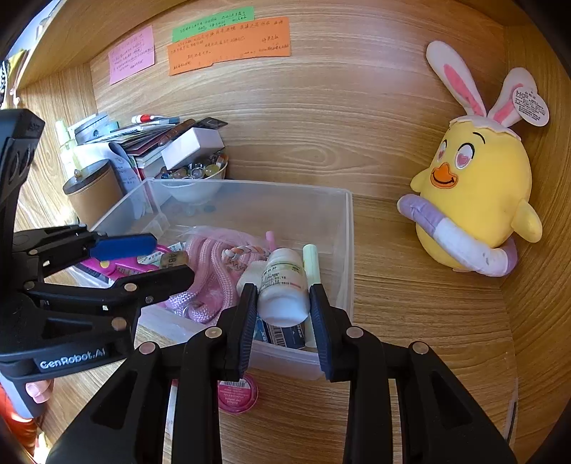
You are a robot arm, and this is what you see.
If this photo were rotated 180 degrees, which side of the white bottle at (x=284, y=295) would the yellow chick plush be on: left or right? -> Left.
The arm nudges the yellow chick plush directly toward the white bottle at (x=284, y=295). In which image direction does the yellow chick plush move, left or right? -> Left.
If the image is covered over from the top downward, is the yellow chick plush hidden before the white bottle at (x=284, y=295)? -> Yes.
